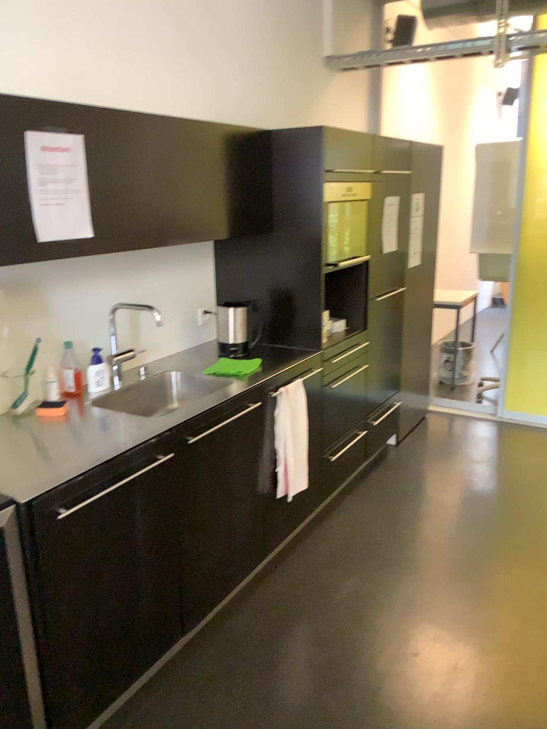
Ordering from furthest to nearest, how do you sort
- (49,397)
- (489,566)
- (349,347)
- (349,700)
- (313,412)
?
(349,347), (313,412), (489,566), (49,397), (349,700)

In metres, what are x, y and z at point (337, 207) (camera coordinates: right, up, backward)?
(0.31, 0.76, -3.04)

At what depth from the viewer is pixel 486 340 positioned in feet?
14.9

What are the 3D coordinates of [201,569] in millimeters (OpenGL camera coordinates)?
(-264, -746, -2295)

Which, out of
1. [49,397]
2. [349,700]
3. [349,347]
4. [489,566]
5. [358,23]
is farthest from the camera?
[358,23]

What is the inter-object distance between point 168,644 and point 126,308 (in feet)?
4.35

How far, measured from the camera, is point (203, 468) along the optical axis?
223 cm

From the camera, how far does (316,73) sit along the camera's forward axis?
389 centimetres

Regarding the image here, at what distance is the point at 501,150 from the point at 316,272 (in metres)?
2.29

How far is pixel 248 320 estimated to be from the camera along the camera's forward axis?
2986 mm

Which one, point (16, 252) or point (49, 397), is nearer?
point (16, 252)

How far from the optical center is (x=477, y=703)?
2.05 m

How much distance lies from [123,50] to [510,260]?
2.85 meters

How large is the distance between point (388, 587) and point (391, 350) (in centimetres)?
167

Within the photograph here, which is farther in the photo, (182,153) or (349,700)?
(182,153)

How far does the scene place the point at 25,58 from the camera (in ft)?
6.79

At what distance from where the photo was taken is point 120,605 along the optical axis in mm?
1910

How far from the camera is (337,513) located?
327 centimetres

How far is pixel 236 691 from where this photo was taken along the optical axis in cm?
211

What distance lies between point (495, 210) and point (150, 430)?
3388 mm

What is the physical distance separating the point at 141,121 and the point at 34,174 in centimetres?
51

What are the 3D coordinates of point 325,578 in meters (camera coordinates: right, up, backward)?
(0.22, -0.92, -2.72)

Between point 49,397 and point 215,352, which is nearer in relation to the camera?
point 49,397
